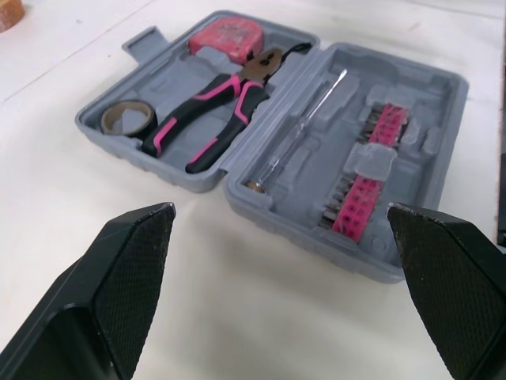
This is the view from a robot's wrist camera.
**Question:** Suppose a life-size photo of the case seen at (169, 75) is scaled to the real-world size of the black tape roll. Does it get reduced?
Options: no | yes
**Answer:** yes

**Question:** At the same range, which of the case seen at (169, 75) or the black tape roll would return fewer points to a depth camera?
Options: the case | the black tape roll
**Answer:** the black tape roll

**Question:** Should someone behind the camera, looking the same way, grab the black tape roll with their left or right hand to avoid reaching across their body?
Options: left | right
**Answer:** left

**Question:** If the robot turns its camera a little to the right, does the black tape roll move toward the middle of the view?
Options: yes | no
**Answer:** no

